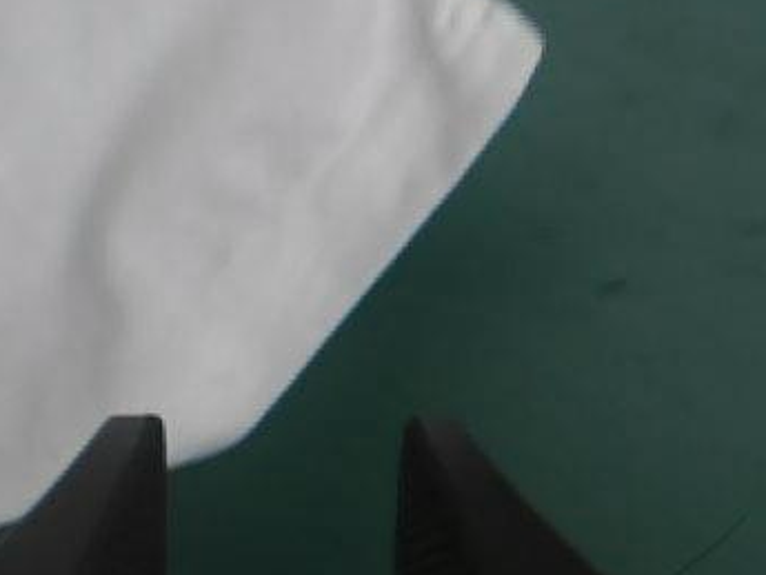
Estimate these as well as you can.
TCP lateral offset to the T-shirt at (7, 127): 0.060 meters to the left
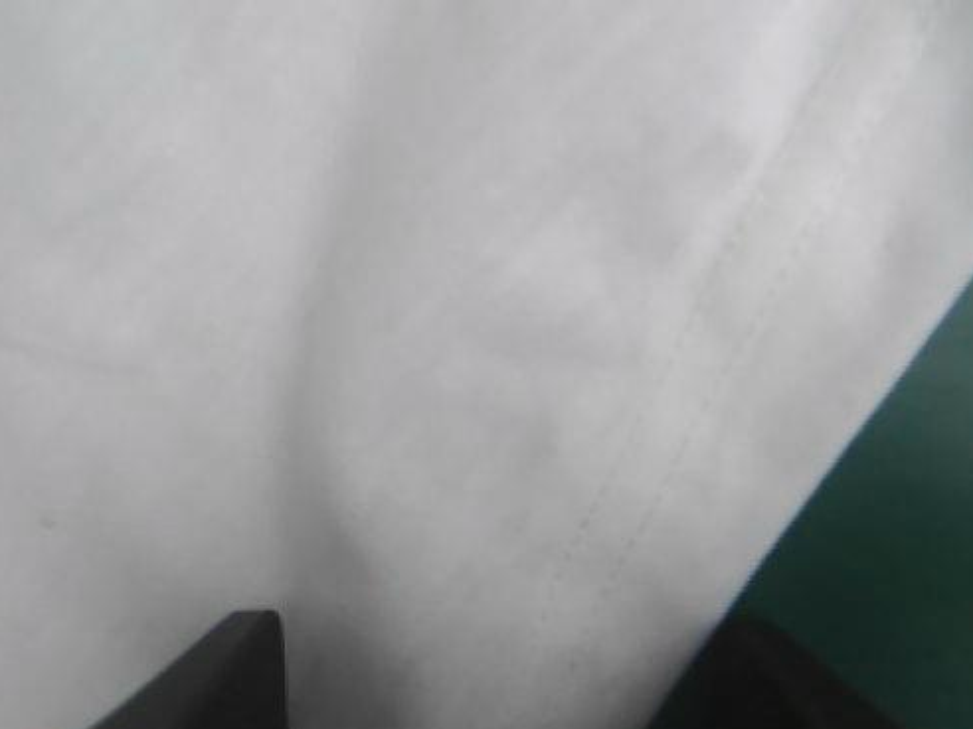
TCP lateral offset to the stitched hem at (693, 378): 0.021 meters to the right
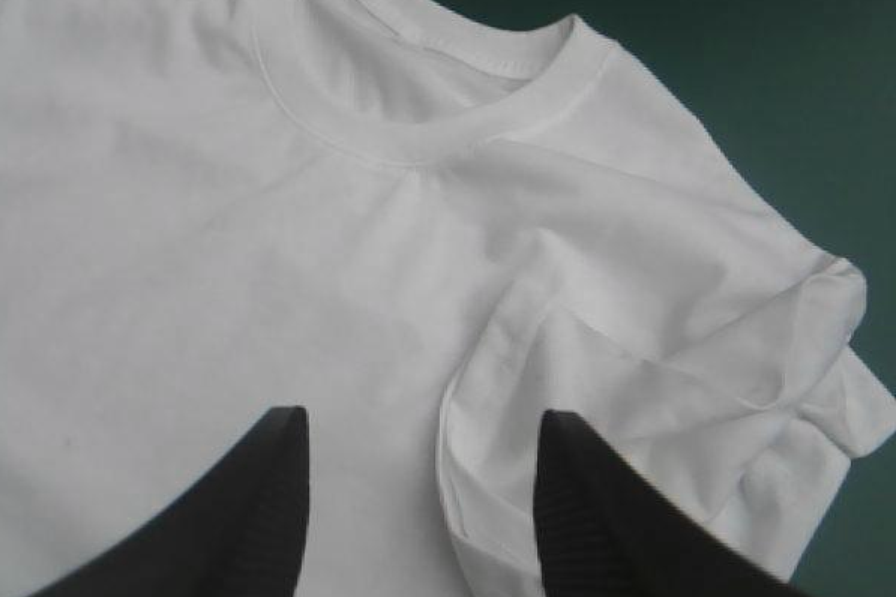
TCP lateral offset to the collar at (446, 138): 0.013 meters to the right
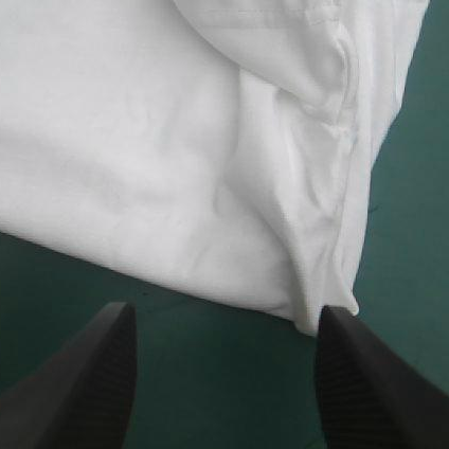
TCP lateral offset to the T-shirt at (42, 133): 0.084 meters to the left
